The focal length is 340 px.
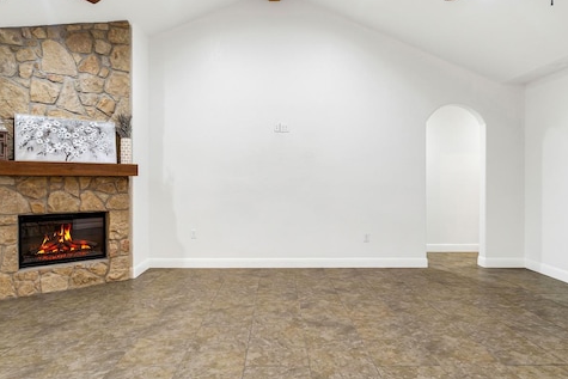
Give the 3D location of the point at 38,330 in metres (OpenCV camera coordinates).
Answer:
(-2.00, 1.15, 2.80)

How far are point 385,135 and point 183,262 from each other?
334cm

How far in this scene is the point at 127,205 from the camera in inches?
167

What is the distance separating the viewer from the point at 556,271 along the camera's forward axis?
422 centimetres

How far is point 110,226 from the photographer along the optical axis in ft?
13.7

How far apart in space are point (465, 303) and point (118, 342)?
3.18 metres

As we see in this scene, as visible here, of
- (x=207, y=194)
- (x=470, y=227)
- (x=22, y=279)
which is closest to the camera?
(x=22, y=279)

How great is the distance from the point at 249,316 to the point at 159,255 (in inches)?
87.2

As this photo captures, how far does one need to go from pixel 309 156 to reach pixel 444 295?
2414 millimetres

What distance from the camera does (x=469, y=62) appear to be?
4575 mm

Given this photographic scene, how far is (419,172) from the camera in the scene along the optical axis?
15.7 ft

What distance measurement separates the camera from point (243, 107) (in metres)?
4.80

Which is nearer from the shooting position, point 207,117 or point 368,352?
point 368,352

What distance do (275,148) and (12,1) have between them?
10.3ft

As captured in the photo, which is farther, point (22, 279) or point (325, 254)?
point (325, 254)

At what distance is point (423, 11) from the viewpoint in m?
3.96

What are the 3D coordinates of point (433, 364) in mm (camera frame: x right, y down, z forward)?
(990, 1155, 2238)

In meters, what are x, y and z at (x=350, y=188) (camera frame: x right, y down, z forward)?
(0.95, -0.01, 4.80)

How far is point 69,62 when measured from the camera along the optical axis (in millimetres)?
3923

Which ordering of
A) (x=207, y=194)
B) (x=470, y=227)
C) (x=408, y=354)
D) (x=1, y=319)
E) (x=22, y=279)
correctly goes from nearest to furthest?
(x=408, y=354), (x=1, y=319), (x=22, y=279), (x=207, y=194), (x=470, y=227)

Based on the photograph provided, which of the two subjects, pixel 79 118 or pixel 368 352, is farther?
pixel 79 118

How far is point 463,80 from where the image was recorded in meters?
4.78

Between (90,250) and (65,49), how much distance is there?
7.69ft
